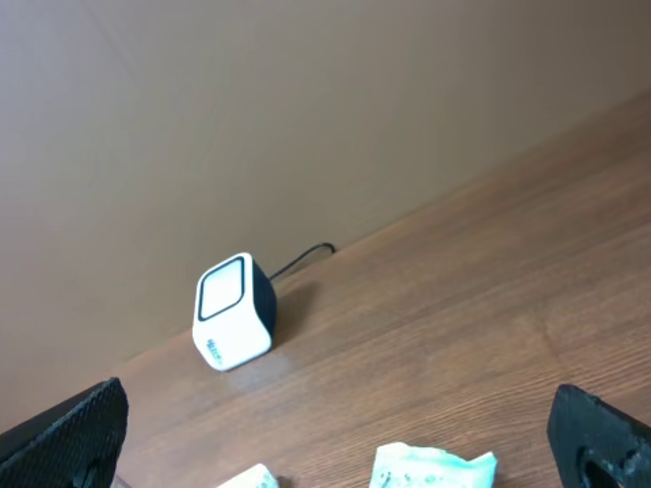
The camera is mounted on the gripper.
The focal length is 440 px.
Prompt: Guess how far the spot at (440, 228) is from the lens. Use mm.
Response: 533 millimetres

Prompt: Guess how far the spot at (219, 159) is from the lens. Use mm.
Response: 593 millimetres

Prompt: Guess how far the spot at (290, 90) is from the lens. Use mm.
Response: 549 millimetres

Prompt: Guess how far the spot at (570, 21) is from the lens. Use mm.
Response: 501 millimetres

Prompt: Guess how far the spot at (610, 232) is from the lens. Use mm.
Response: 364 millimetres

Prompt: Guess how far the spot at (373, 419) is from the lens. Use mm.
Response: 343 millimetres

